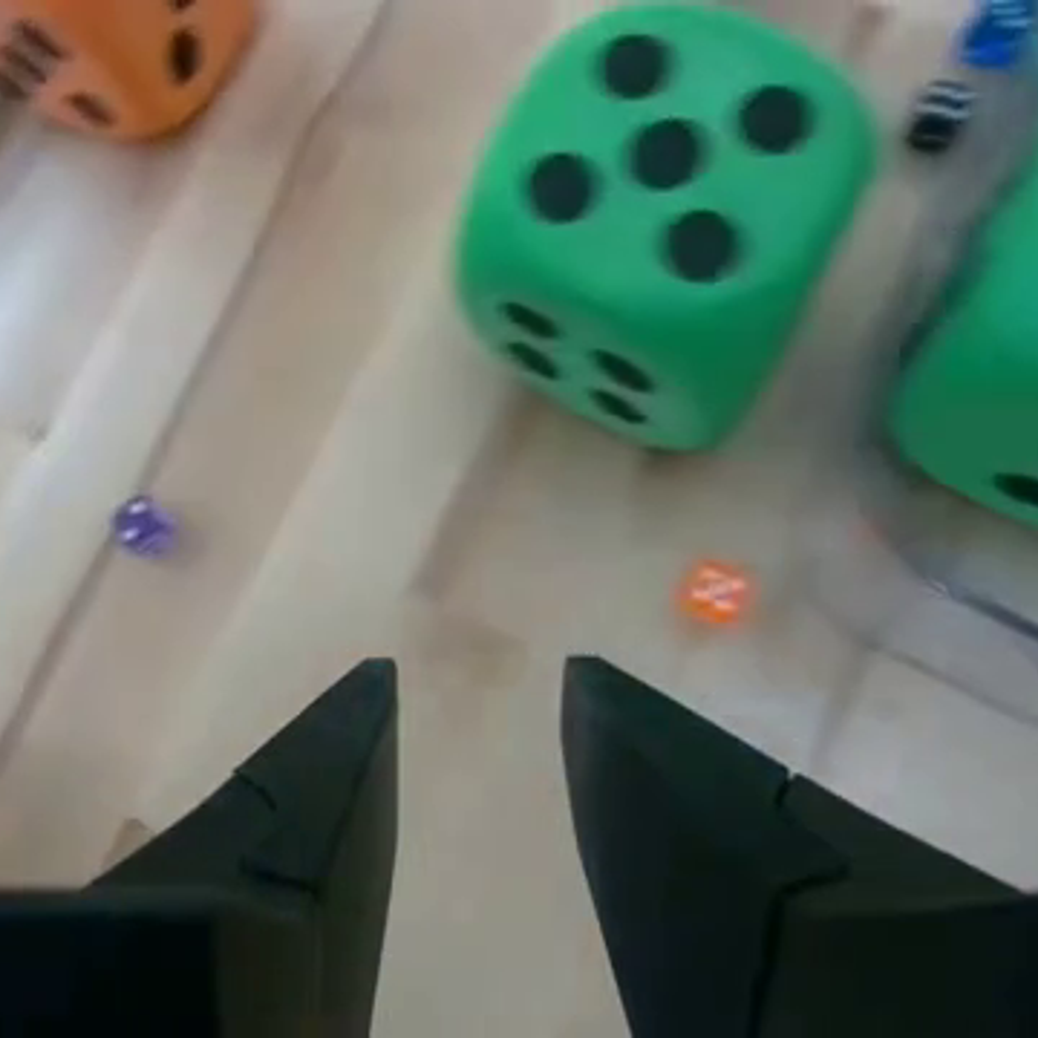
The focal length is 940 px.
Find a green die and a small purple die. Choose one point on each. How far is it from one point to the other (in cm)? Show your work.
Green die: pixel (676, 162), depth ≈ 19.8 cm
Small purple die: pixel (145, 529), depth ≈ 27.9 cm
Gap across the image ≈ 15.6 cm
Depth gap = 27.9 - 19.8 = 8.1 cm
Total distance = √(gap across the image² + depth gap²) = √(15.6² + 8.1²) = 17.6 cm
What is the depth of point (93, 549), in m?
0.293
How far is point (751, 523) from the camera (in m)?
0.257
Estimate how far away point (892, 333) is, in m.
0.260
